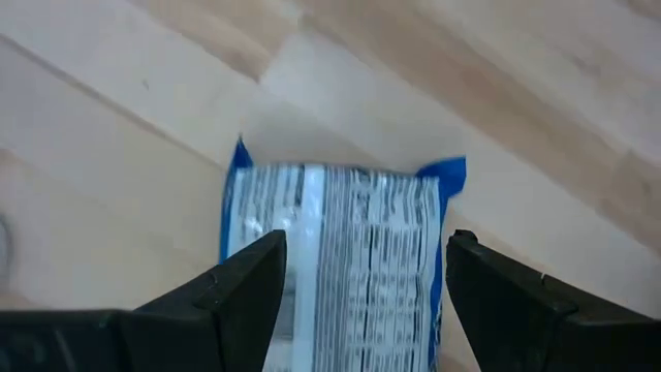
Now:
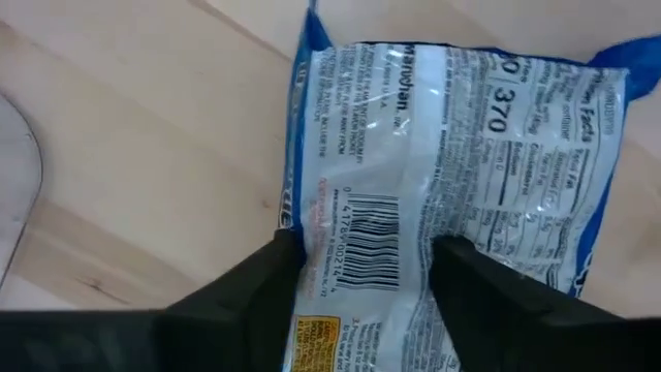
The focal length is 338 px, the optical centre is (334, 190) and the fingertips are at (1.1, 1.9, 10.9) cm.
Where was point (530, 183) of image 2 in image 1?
[387, 253]
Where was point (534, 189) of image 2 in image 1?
[391, 257]
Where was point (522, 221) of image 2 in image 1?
[387, 280]
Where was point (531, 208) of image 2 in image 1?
[391, 271]
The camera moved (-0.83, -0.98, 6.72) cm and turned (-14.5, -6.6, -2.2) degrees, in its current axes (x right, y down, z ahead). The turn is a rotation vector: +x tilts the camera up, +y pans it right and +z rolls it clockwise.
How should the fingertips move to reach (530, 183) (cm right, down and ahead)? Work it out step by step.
In image 1: (387, 253)
Lens distortion: small
Without the rotation = (387, 253) rotated by (14.5, 6.6, 2.2) degrees = (426, 170)
Shift in x = 426 - 530 = -104 px
Pixels from centre = 426 - 334 = 92 px
Depth = (focal length * move right - pixels from centre * move ahead) / shift = (338 * (-0.83) - 92 * 6.72) / (-104) = (-280.54 - 618.24) / (-104) = -898.78 / (-104) = 8.6 cm
Right of the camera = (x - centre x) * depth / focal length = (530 - 334) * 8.6 / 338 = 5.0 cm
Down from the camera = (y - centre y) * depth / focal length = (183 - 190) * 8.6 / 338 = -0.2 cm
From the fingertips = (right, down, depth) - fingertips = (5.0, -0.2, 8.6) - (1.1, 1.9, 10.9) = (3.9, -2.1, -2.3) cm
Would the fingertips close on that exact spot? no
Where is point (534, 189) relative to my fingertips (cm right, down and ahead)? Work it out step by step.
In image 1: (391, 257)
Lens distortion: small
Without the rotation = (391, 257) rotated by (14.5, 6.6, 2.2) degrees = (430, 174)
Shift in x = 430 - 534 = -104 px
Pixels from centre = 430 - 334 = 96 px
Depth = (focal length * move right - pixels from centre * move ahead) / shift = (338 * (-0.83) - 96 * 6.72) / (-104) = (-280.54 - 645.12) / (-104) = -925.66 / (-104) = 8.9 cm
Right of the camera = (x - centre x) * depth / focal length = (534 - 334) * 8.9 / 338 = 5.3 cm
Down from the camera = (y - centre y) * depth / focal length = (189 - 190) * 8.9 / 338 = 0.0 cm
From the fingertips = (right, down, depth) - fingertips = (5.3, 0.0, 8.9) - (1.1, 1.9, 10.9) = (4.2, -1.9, -2.0) cm
Would the fingertips close on that exact spot? no
